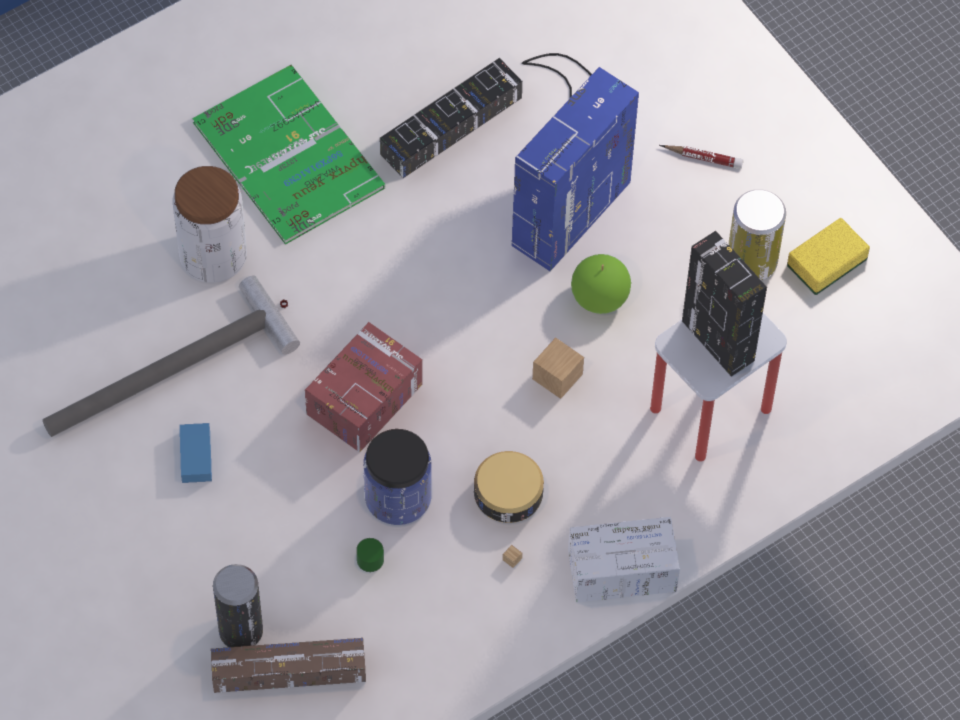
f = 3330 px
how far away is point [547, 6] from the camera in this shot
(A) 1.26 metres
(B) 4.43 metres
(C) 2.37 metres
B
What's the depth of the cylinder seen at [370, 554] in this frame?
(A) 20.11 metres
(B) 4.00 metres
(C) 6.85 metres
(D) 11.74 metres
B
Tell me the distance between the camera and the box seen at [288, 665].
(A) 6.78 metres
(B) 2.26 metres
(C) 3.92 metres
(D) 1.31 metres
C
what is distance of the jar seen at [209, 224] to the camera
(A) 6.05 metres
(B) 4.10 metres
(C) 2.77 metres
B
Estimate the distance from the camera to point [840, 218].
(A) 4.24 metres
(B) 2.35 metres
A
